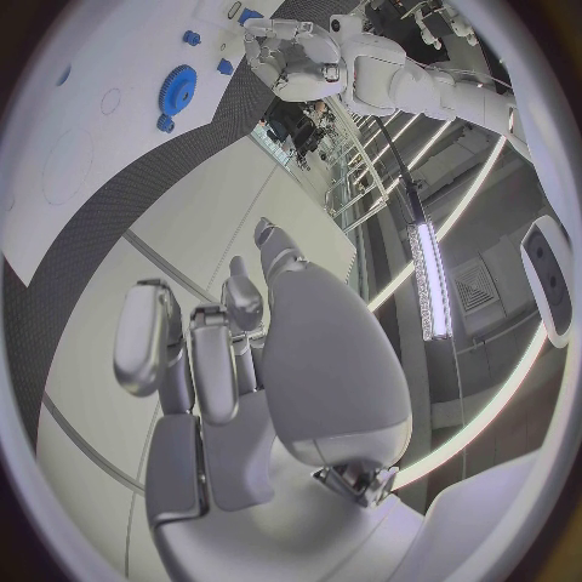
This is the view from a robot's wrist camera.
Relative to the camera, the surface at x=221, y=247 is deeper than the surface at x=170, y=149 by 91.7 cm.
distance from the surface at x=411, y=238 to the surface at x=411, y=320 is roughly 205.7 cm
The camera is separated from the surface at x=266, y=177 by 121.7 cm.
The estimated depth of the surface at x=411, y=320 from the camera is 200.3 cm.
